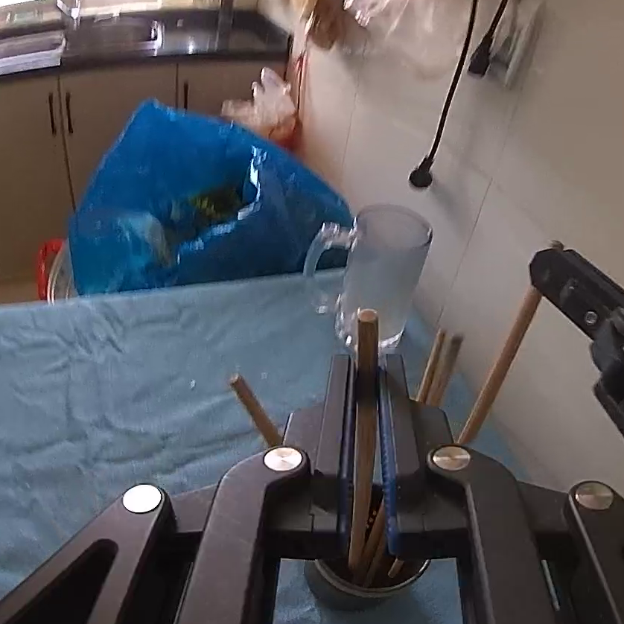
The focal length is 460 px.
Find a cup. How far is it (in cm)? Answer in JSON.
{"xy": [386, 244], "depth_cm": 44.2}
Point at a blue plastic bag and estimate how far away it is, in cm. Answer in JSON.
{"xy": [191, 197], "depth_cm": 76.8}
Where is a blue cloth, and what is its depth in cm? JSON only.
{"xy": [5, 426], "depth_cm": 31.9}
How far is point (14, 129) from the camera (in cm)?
103.3
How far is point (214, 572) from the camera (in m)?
0.05
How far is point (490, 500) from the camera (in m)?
0.07
